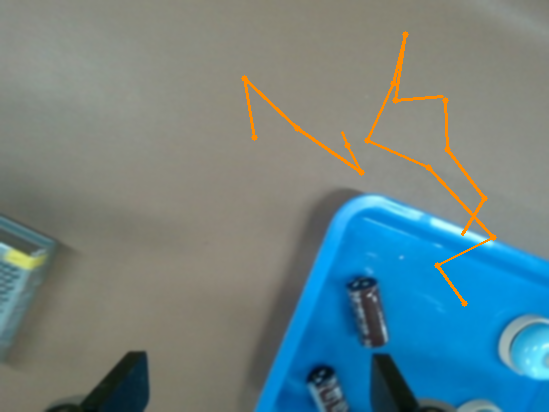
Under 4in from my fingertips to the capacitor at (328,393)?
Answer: Nope.
